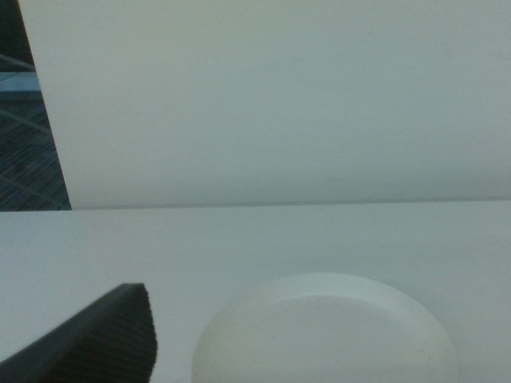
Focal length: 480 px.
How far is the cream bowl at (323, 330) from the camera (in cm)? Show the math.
Actual size ~ 19.2 cm
Edges: (207, 328), (443, 328)
Apparent size = 443 - 207 = 236 px
Distance from the camera = focal length * actual size / apparent size = 480 * 19.2 / 236 = 39.1 cm
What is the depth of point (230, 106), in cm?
59.6
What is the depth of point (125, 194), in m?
0.64
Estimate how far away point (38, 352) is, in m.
0.08
